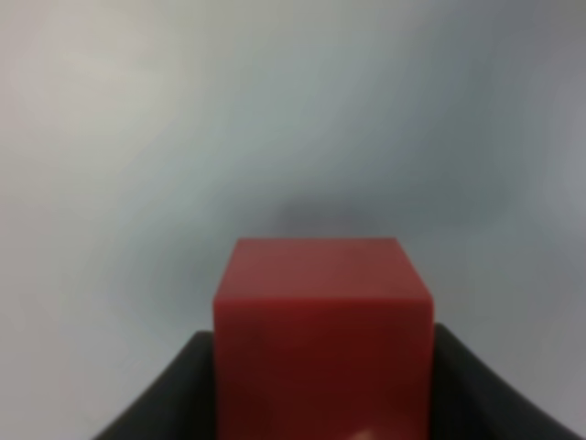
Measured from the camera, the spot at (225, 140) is 6in away.
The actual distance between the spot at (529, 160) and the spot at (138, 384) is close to 5in.
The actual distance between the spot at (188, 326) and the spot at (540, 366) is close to 5in.
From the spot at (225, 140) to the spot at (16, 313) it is 3in.
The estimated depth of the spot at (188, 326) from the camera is 7in.
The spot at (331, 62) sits 6in from the camera.
